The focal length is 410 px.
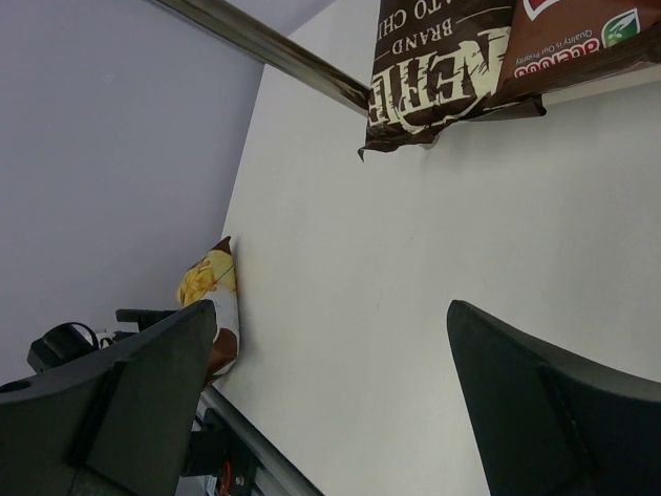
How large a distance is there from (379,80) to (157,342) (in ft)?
1.000

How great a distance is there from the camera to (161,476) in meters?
0.102

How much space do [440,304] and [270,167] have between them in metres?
0.481

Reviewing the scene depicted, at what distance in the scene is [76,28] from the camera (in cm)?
75.2

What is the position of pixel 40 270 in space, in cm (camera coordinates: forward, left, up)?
(74.6, 52.9, -4.0)

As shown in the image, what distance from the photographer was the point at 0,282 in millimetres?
715

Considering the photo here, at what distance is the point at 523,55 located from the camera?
0.760 feet

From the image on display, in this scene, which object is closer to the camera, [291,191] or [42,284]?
[291,191]

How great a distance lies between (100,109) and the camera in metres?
0.782

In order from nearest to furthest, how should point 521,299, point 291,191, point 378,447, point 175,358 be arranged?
point 175,358 → point 521,299 → point 378,447 → point 291,191

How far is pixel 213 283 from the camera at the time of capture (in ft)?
2.354

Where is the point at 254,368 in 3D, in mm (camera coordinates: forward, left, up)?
(631, 117, -186)

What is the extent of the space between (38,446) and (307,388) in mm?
472

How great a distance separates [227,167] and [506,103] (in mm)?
762

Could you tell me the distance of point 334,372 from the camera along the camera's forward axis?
476 millimetres

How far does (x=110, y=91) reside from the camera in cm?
79.0

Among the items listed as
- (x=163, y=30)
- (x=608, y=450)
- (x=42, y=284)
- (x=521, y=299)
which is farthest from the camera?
(x=163, y=30)

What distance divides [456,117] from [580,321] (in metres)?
0.168

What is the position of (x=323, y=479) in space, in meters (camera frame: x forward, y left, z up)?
(0.448, 0.007, -0.256)

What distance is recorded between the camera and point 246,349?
2.196 ft

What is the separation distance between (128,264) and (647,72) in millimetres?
851

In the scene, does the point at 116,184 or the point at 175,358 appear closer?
the point at 175,358
